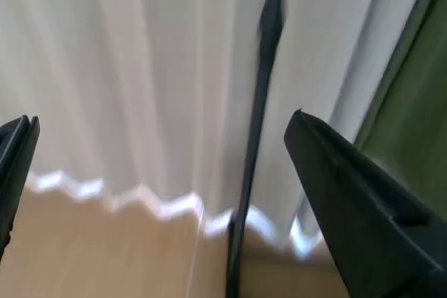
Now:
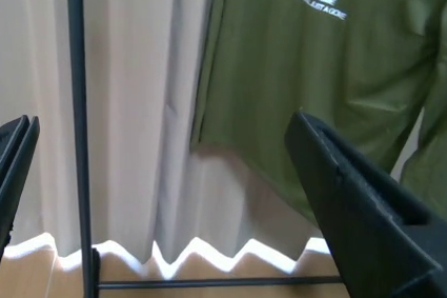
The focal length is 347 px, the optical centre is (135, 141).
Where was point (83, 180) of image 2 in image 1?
[249, 193]
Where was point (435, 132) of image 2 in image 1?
out of view
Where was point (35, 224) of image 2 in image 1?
[187, 190]
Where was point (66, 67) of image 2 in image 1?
[235, 84]
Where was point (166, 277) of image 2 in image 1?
[301, 253]
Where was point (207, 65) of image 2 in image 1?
[384, 91]
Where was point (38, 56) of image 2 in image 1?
[209, 73]
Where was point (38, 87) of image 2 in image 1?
[205, 96]
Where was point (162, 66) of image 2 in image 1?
[333, 91]
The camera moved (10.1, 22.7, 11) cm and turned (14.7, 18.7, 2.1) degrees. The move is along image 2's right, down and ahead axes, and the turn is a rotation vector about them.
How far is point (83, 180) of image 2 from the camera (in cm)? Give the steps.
Match in image 1: (249, 193)
Lens distortion: small
Corrected for the turn = (249, 193) rotated by (-14.7, -18.7, -2.1) degrees = (139, 283)
Shift in y = 283 - 180 = 103 px
Pixels from centre = 283 - 141 = 142 px
Depth = (focal length * move down - pixels from centre * move ahead) / shift = (347 * 22.7 - 142 * 11) / 103 = (7876.9 - 1562) / 103 = 6314.9 / 103 = 61.3 cm
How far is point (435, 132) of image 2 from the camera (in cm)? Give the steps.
Match in image 1: out of view, so can't triangulate
Depth: about 40.9 cm
